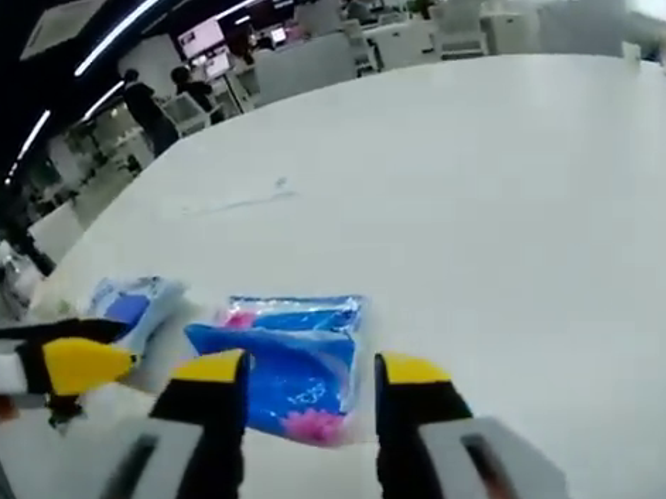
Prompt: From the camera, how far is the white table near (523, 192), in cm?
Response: About 24.9 cm.

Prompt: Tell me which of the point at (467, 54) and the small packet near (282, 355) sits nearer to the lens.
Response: Looks like the small packet near (282, 355).

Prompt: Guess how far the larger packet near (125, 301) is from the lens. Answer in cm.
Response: Maybe 29.7 cm.

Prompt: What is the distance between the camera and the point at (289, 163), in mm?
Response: Its depth is about 464 mm.

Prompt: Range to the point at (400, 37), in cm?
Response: Depth: 225.6 cm.

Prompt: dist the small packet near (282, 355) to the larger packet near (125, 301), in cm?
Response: Looks like 24.5 cm.

